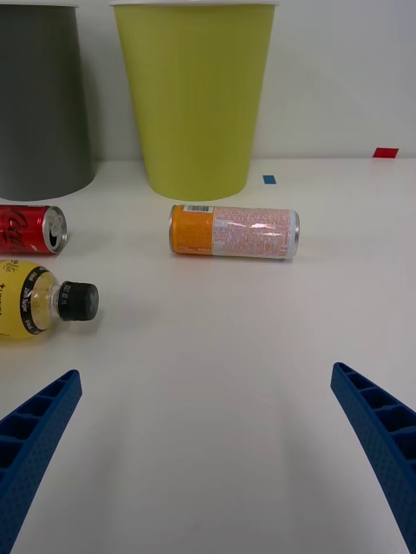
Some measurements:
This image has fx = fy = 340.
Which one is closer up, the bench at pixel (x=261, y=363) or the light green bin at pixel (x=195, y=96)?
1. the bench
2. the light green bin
1.
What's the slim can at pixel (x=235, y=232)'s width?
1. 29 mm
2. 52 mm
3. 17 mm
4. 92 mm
2.
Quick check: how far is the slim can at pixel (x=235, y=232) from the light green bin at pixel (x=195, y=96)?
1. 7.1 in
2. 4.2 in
1.
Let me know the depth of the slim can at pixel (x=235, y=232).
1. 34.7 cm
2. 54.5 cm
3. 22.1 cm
1.
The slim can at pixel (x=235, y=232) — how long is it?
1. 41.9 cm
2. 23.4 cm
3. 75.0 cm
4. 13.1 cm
4.
